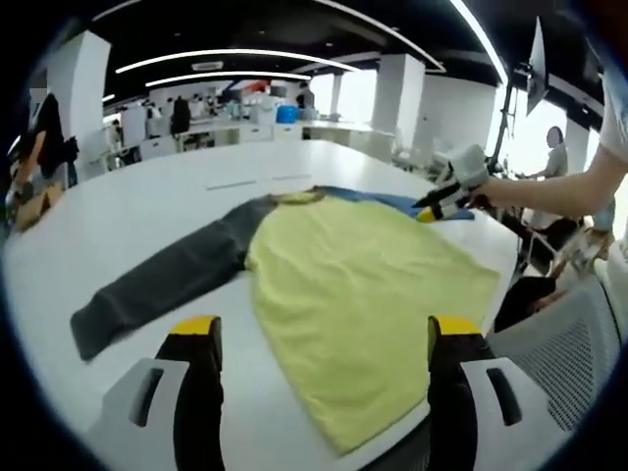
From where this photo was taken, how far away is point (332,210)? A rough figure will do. 0.4 meters
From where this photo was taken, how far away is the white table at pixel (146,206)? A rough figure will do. 0.4 meters
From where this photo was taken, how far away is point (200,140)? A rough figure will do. 3.7 meters
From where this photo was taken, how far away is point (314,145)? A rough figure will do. 1.0 meters
